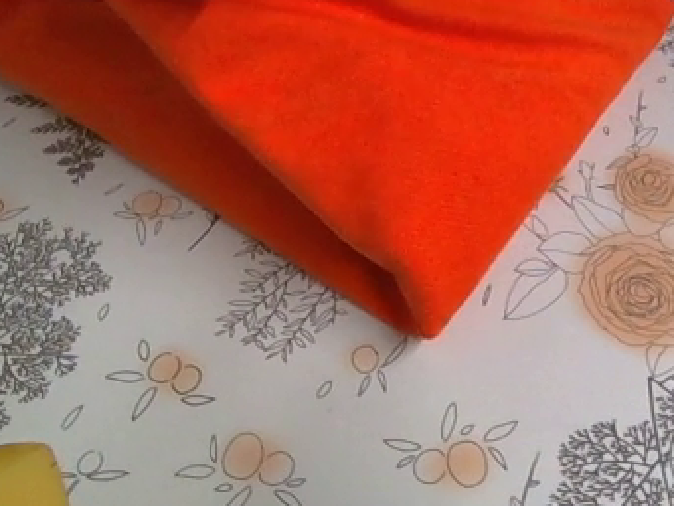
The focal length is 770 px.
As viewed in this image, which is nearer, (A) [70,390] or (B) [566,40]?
(A) [70,390]

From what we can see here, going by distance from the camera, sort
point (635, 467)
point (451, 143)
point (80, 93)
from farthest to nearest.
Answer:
point (80, 93) > point (451, 143) > point (635, 467)

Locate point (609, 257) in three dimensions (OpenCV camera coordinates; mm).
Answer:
(88, 2, 240)

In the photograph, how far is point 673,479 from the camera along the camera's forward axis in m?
0.20

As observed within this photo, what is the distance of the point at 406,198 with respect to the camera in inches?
8.62

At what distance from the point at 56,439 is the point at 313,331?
0.251 ft

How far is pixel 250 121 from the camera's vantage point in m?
0.21

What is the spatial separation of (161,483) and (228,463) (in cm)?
1.8

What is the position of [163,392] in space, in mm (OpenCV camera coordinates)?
(-49, 40, 232)

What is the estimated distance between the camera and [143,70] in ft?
0.90

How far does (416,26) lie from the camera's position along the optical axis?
24.1cm

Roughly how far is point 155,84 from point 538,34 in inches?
5.27

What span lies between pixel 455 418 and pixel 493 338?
2.7 cm

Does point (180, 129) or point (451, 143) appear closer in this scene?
point (451, 143)

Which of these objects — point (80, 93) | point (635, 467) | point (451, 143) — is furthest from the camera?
point (80, 93)

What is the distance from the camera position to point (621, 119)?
0.27 m

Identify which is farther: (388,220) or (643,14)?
(643,14)

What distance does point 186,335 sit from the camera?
24.1 centimetres

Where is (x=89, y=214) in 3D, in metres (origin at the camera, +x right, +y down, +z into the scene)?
(-0.082, -0.013, 0.269)

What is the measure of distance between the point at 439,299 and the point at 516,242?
1.76 inches

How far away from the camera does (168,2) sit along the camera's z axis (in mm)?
198

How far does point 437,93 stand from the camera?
9.41 inches

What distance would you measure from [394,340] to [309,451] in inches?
1.57
